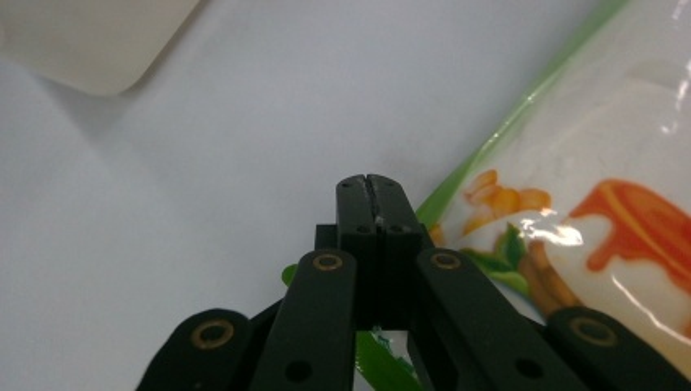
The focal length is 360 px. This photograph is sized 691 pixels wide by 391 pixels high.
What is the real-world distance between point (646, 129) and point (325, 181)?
0.306 ft

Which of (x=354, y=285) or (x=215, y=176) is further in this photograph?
(x=215, y=176)

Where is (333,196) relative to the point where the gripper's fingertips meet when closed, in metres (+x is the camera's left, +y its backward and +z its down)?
(0.013, -0.008, -0.006)

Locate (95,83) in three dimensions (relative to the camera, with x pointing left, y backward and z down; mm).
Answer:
(104, -147, -46)

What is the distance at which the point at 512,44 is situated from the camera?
0.113m

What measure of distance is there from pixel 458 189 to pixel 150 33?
5.59 inches

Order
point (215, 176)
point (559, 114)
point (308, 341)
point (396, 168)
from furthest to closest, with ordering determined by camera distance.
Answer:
point (215, 176), point (396, 168), point (559, 114), point (308, 341)

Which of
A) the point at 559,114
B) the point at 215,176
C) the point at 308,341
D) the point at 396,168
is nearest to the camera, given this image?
the point at 308,341

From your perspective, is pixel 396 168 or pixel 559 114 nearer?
pixel 559 114

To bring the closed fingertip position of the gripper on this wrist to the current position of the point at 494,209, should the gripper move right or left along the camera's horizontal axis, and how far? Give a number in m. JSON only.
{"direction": "right", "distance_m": 0.029}

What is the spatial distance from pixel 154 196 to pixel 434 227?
0.117m

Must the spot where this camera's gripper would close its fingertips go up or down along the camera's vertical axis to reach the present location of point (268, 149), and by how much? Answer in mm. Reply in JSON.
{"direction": "up", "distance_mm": 24}

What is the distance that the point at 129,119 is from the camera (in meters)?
0.162

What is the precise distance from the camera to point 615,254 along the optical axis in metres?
0.077

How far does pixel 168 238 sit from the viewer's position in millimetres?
138

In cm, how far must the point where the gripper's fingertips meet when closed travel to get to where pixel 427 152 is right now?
2.7

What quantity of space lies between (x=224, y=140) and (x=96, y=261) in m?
0.075

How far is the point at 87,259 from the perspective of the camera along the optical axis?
0.150 m

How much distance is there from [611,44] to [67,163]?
0.735 feet

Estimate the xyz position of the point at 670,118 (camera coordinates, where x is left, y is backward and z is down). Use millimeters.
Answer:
(-87, -94, -21)

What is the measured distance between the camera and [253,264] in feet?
0.404

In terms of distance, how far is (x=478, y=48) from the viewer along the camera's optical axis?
0.381ft

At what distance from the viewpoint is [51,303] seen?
0.151 meters

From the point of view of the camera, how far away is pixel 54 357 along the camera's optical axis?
0.469ft

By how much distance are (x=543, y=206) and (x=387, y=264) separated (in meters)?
0.039

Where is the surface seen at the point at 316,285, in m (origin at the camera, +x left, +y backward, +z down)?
(0.005, -0.065, 0.017)
